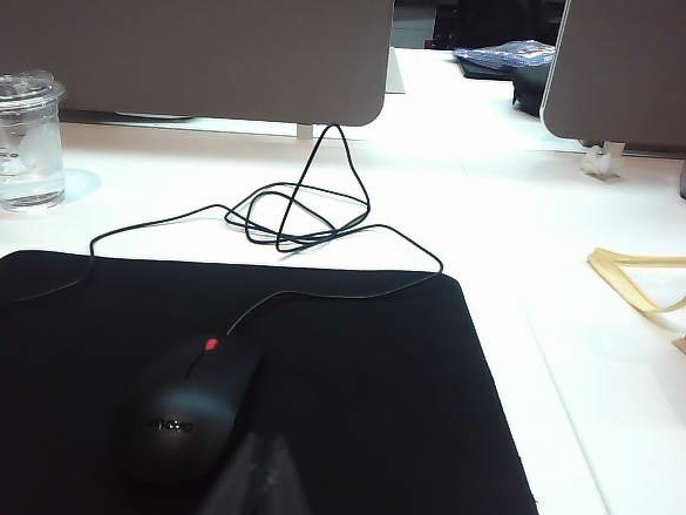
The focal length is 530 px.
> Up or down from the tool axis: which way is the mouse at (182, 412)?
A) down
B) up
A)
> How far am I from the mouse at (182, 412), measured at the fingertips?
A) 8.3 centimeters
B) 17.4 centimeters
B)
